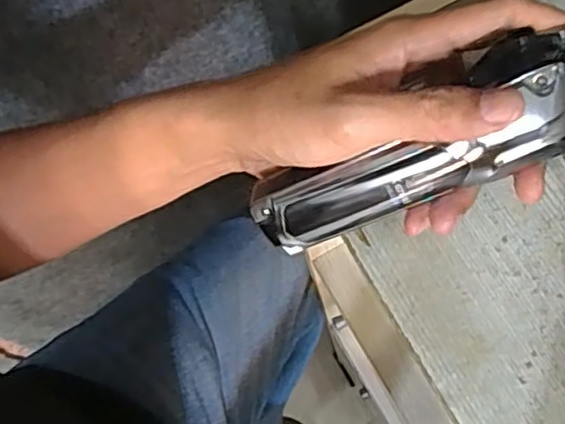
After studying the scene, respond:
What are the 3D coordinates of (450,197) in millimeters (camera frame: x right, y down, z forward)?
(76, -7, 298)

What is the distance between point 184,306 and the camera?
25.75 inches

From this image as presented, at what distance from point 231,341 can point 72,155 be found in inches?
13.66

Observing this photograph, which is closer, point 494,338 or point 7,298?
point 494,338

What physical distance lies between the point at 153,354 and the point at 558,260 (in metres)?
0.41

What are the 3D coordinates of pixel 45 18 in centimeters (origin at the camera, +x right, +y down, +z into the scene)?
(-19.1, -15.8, 58.0)

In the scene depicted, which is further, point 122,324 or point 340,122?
point 122,324

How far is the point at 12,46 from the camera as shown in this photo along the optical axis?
58.7 cm

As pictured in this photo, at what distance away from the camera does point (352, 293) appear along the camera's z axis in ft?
1.98

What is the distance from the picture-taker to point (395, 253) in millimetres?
327

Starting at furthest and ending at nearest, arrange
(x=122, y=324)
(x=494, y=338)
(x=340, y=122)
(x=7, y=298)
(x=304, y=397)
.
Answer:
(x=304, y=397) > (x=7, y=298) > (x=122, y=324) > (x=494, y=338) > (x=340, y=122)

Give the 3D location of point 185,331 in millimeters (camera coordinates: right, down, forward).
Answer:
(-88, 112, 638)

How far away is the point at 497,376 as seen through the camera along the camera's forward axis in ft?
0.98

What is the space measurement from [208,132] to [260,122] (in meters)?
0.04

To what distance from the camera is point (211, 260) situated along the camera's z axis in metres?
0.69

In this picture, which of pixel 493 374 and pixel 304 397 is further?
pixel 304 397

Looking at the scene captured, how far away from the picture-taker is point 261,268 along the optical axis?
0.70 metres

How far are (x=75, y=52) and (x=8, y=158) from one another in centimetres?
27.6

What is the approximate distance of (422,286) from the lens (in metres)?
0.32

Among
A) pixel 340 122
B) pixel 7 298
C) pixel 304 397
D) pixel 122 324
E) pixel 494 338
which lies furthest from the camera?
pixel 304 397

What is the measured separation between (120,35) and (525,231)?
44.0 cm

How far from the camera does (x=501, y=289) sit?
312 mm

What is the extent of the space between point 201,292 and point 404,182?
16.01 inches
